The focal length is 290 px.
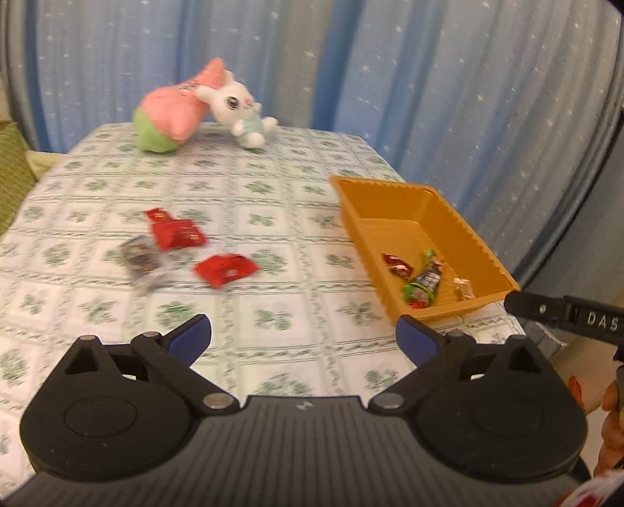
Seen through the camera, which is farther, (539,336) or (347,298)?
(539,336)

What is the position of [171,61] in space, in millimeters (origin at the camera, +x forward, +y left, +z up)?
(741, 435, 605)

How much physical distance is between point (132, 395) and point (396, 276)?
37.0 centimetres

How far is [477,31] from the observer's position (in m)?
0.58

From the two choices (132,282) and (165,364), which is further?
(132,282)

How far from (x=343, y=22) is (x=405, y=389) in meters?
0.92

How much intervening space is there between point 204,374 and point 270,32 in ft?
2.86

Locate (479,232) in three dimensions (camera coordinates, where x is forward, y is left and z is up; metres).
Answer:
(1.136, -0.781, 0.063)

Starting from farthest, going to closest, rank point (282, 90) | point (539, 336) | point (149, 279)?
point (539, 336)
point (282, 90)
point (149, 279)

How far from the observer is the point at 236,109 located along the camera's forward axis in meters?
0.54

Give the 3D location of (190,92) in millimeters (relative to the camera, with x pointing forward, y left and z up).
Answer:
(504, 232, 315)

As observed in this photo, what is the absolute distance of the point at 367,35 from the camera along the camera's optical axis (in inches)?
26.34

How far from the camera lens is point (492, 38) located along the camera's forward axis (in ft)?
1.89

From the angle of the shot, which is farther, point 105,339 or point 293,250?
point 293,250

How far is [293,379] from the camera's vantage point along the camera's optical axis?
9.99 inches

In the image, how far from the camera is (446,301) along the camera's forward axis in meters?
0.37

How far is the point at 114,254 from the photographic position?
319 millimetres

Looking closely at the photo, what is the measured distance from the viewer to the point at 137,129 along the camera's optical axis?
1.606ft

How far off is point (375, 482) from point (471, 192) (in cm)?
116.8

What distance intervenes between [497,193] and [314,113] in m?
0.81

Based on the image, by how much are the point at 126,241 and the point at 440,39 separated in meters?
0.95

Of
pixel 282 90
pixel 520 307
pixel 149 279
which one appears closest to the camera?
pixel 520 307

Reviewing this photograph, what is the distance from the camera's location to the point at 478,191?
1014 millimetres
